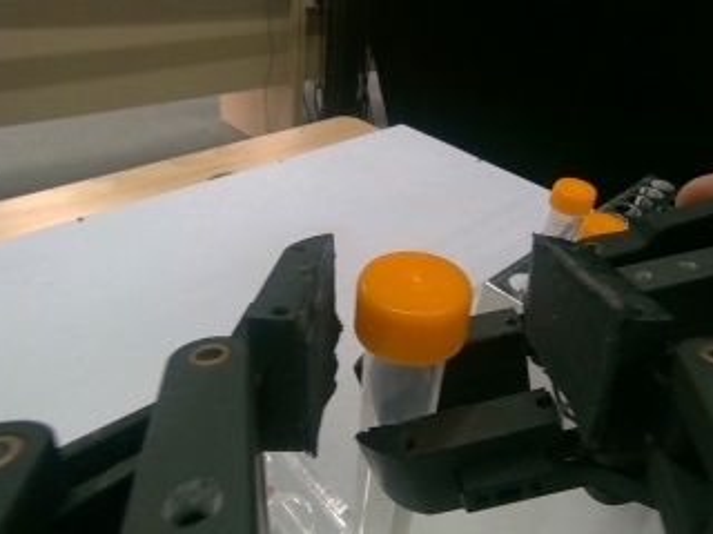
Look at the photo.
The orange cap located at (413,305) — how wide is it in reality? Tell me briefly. Width-wise, the orange cap located at (413,305) comes in at 0.8 in.
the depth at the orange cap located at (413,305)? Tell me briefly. The orange cap located at (413,305) appears at a camera distance of 3.3 in.
